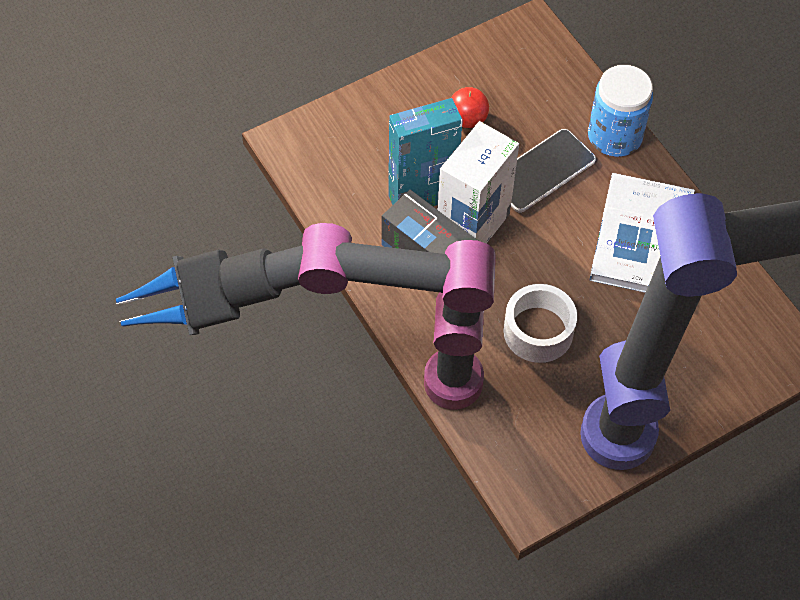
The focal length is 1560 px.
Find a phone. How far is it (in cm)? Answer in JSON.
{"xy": [548, 168], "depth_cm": 225.4}
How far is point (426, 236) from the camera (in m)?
2.112
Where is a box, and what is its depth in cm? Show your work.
Location: (422, 148)
Edges: (389, 151), (453, 152)
Span in pixels = √((453 − 389)² + (152 − 151)²) = 64 px
Physical span ≈ 8.9 cm
Depth = focal length × physical span ÷ span in pixels = 1560 × 8.9 ÷ 64 = 216.9 cm
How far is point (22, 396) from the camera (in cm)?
278.8
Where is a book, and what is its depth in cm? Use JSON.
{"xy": [630, 232], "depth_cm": 218.7}
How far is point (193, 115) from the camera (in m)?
3.104
